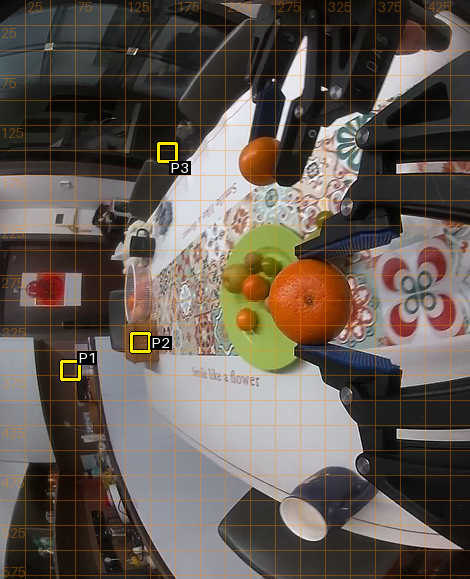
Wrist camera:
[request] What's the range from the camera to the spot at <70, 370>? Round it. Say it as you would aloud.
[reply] one hundred sixty-six centimetres
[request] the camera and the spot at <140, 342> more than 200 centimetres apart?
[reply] no
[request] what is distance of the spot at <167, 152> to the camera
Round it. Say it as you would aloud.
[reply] one hundred ninety-eight centimetres
